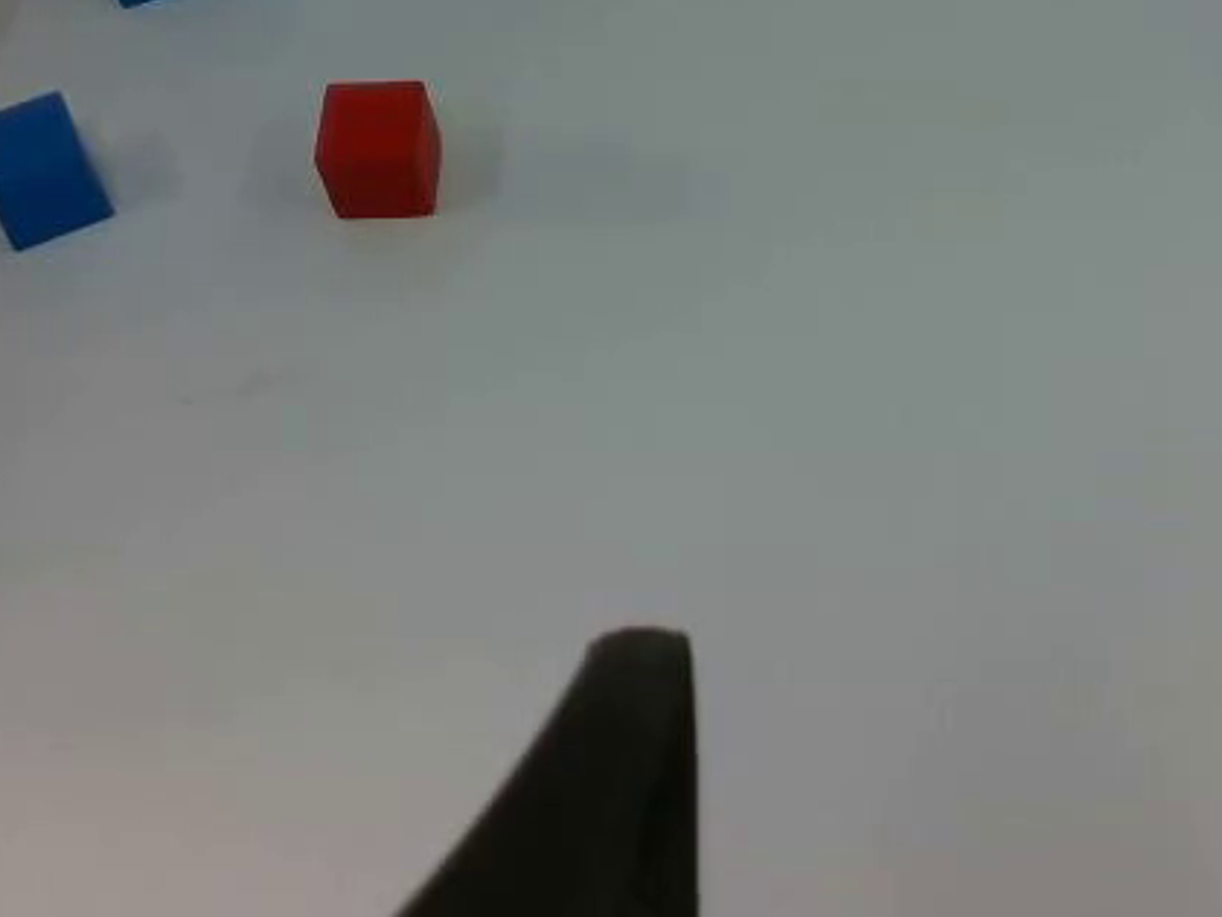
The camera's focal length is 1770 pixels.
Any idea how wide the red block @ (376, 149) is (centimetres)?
3.7 cm
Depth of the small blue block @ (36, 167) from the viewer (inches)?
19.9 in
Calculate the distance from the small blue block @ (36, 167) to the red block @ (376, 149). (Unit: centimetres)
9.6 cm
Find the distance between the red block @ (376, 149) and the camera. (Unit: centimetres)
50.7 cm
